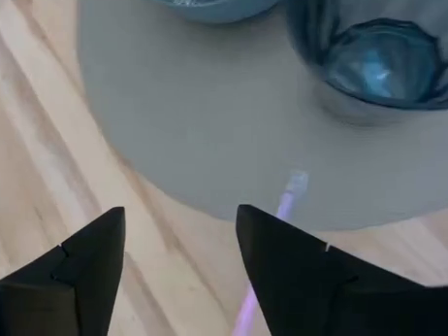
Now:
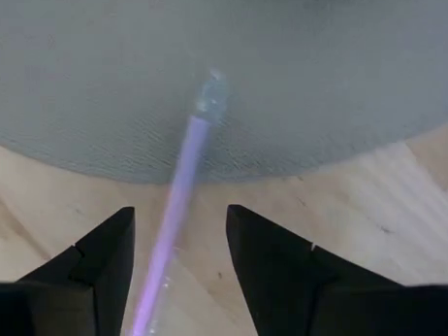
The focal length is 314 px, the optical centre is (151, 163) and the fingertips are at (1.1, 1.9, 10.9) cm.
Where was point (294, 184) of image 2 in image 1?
[348, 236]
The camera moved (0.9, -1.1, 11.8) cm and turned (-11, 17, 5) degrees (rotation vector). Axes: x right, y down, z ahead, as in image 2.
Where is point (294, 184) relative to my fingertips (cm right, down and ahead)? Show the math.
In image 1: (348, 236)
Lens distortion: small
Without the rotation = (348, 236) rotated by (11, -17, -5) degrees = (235, 158)
Parallax in x = 235 - 294 = -59 px
Pixels from centre = 235 - 151 = 84 px
Depth = (focal length * move right - pixels from centre * move ahead) / parallax = (314 * 0.9 - 84 * 11.8) / (-59) = (282.6 - 991.2) / (-59) = -708.6 / (-59) = 12.0 cm
Right of the camera = (x - centre x) * depth / focal length = (294 - 151) * 12.0 / 314 = 5.5 cm
Down from the camera = (y - centre y) * depth / focal length = (184 - 163) * 12.0 / 314 = 0.8 cm
Offset = (right, down, depth) - fingertips = (5.5, 0.8, 12.0) - (1.1, 1.9, 10.9) = (4.4, -1.1, 1.1) cm
Between the fingers? maybe
